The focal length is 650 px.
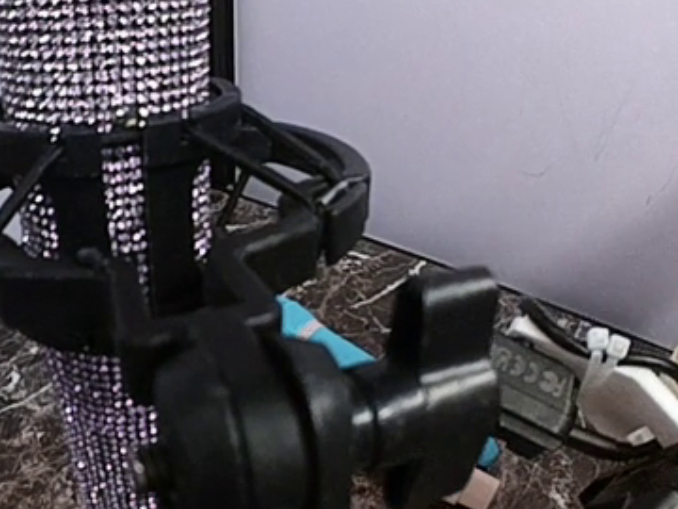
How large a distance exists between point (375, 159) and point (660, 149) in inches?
12.57

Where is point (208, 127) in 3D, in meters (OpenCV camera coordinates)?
(-0.021, -0.021, 0.102)

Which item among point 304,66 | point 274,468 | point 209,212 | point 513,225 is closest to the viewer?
point 274,468

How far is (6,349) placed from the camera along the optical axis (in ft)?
1.626

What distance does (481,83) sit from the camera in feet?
2.103

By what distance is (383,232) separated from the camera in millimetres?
781

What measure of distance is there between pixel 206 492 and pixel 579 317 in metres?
0.636

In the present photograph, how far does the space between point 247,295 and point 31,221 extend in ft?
0.161

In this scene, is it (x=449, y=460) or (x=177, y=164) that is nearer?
(x=449, y=460)

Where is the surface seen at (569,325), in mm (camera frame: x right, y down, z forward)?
(225, 66, 601)

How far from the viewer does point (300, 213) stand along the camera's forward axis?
11.0cm

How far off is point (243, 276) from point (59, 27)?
4.9cm

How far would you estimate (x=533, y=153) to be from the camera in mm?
644

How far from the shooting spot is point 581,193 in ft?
2.079

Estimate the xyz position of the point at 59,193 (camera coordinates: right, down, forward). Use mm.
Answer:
(-44, -10, 96)

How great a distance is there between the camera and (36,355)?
494 mm

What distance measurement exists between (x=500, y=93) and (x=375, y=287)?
9.23 inches

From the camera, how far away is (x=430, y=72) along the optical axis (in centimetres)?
66.5

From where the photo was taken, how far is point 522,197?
0.671 meters

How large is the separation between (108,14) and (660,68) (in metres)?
0.581

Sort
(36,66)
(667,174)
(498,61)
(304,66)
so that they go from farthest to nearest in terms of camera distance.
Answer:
(304,66) → (498,61) → (667,174) → (36,66)

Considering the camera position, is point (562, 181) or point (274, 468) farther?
point (562, 181)

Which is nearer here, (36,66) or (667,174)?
(36,66)
